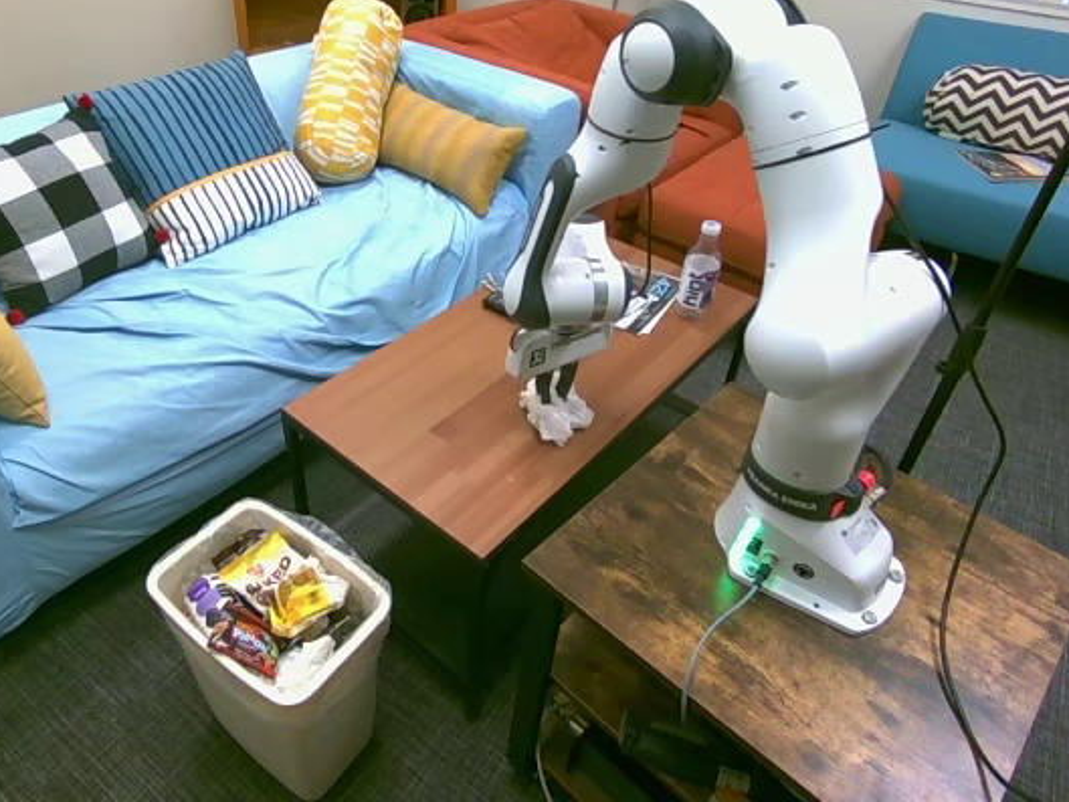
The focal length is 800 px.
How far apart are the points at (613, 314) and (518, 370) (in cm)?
18.9
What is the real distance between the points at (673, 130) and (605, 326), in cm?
42.8
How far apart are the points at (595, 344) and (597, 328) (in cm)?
2.9
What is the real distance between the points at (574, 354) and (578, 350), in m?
0.009
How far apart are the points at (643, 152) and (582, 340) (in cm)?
40.6
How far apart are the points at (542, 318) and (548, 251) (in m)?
0.095
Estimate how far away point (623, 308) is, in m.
1.120
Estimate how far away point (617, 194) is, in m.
1.001
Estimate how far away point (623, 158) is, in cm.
96.8
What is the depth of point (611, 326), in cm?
130.9
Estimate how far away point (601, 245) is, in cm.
114.1
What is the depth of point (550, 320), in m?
1.085
